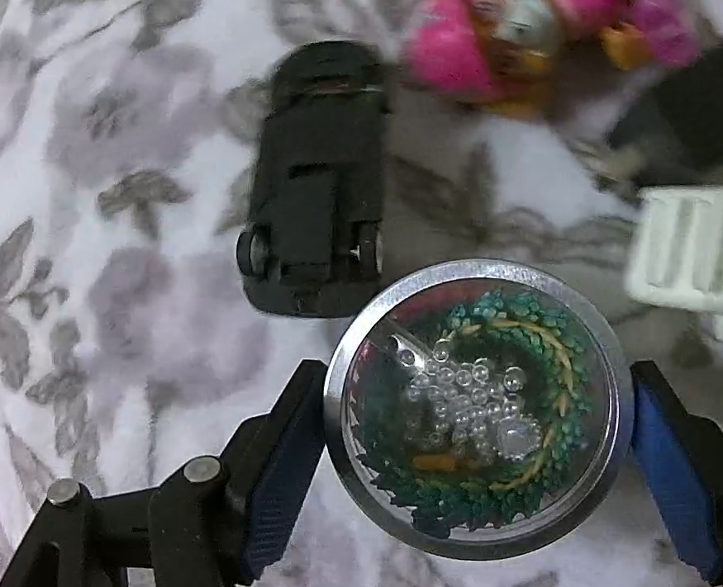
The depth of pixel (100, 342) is 0.15 meters.
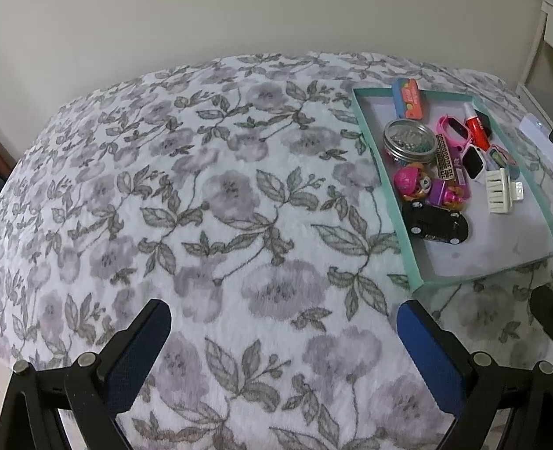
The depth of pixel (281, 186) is 0.30 meters.
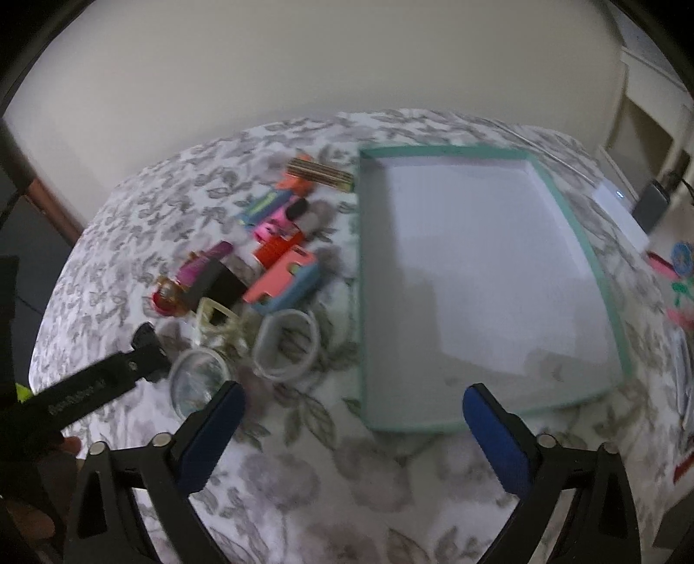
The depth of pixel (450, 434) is 0.17 meters.
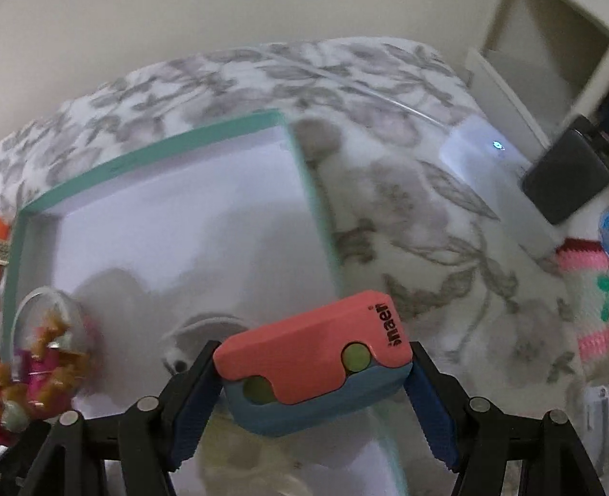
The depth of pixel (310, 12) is 0.27 meters.
